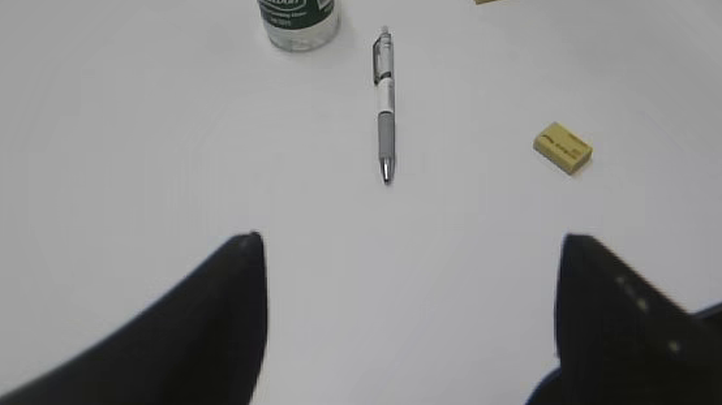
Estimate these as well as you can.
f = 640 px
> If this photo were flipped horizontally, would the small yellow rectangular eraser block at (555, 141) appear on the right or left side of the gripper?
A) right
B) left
B) left
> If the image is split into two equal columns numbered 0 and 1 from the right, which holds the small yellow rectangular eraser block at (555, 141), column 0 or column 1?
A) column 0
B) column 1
A) column 0
